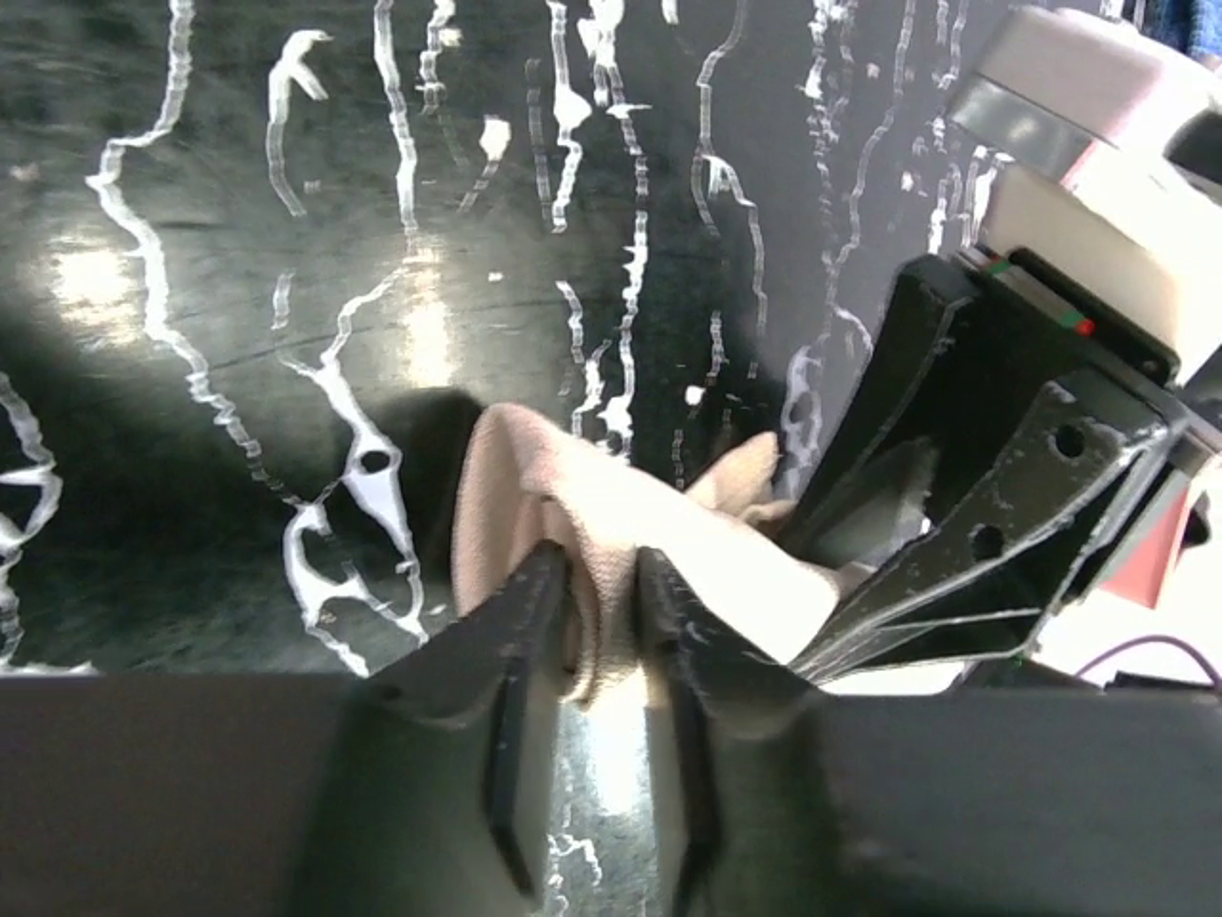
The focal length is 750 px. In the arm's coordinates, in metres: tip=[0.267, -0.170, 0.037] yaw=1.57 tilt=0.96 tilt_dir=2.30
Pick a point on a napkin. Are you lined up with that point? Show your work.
Napkin: at (556, 480)
Where the gripper would land, going straight down: (509, 523)
Gap right in the image ≈ -0.008 m, ignoring height (the point only appears right of the landing spot because of the viewpoint)
Gap up in the image ≈ 0.018 m
Image right, in the arm's axes = (cos(yaw), sin(yaw)) = (cos(1.57), sin(1.57)) = (0.001, 1.000)
Image up, in the arm's axes = (-sin(yaw), cos(yaw)) = (-1.000, 0.001)
Move = gap right × image right + gap up × image up = -0.008 × (0.001, 1.000) + 0.018 × (-1.000, 0.001) = (-0.018, -0.008) m
Goal = tip + move = (0.267, -0.170) + (-0.018, -0.008) = (0.249, -0.178) m
Distance to move = √((-0.018)² + (-0.008)²) = 0.01970 m
Lined up (within 0.02 m)? 0.01970 < 0.02, so yes
